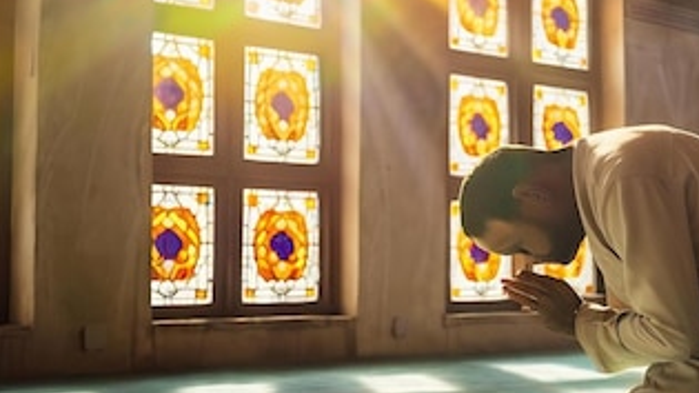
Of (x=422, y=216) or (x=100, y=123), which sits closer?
(x=100, y=123)

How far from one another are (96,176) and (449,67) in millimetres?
2697

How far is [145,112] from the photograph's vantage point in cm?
726

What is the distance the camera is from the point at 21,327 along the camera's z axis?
6.79m

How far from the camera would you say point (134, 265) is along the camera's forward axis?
282 inches

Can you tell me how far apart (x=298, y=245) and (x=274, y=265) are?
0.73ft

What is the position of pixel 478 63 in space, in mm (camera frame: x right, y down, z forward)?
(852, -883, 9034)

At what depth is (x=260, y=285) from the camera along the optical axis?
7.96m

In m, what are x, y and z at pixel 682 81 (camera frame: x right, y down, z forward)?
(2.51, -0.87, 10.15)

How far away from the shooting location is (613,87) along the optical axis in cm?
968

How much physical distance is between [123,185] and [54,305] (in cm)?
71

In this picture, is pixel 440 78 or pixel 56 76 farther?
pixel 440 78

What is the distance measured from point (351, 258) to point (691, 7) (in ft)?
12.4

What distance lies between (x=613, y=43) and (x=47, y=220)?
4544 millimetres

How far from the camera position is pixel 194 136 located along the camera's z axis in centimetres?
777

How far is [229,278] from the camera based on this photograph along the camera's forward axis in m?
7.81

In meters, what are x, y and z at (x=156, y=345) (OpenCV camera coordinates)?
(-1.00, 0.77, 7.25)

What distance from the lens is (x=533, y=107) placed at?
30.8 ft

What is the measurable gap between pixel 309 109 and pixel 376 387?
2532 mm

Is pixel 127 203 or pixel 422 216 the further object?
pixel 422 216

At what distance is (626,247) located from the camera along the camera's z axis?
8.66 feet
